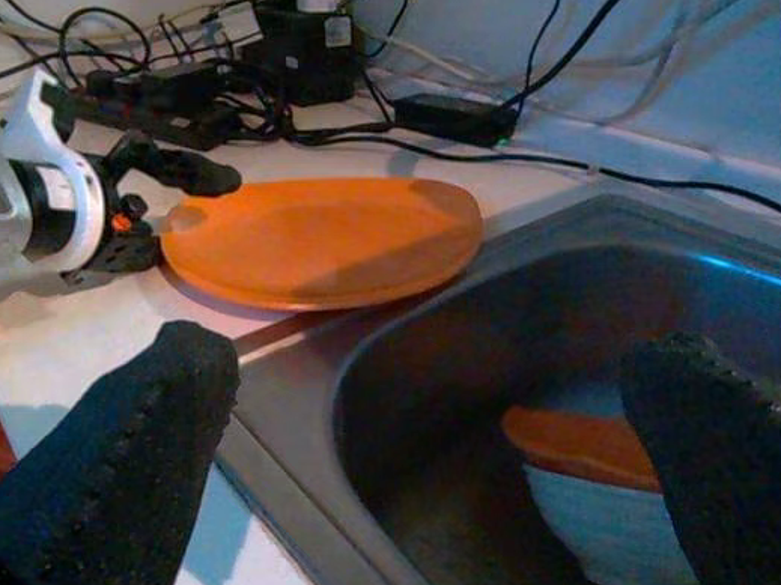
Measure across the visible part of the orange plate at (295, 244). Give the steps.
True size ≈ 22.0 cm
Opposite edges: (163, 247), (480, 241)
Apparent size = √((480 − 163)² + (247 − 241)²) = 317 px
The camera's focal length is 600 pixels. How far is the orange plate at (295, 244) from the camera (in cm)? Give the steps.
Depth = focal length × true size / apparent size = 600 × 22.0 / 317 = 41.6 cm
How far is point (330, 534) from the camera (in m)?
0.235
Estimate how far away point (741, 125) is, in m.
0.500
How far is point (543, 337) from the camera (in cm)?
47.7
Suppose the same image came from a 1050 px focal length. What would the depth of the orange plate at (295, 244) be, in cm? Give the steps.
Depth = focal length × true size / apparent size = 1050 × 22.0 / 317 = 72.9 cm
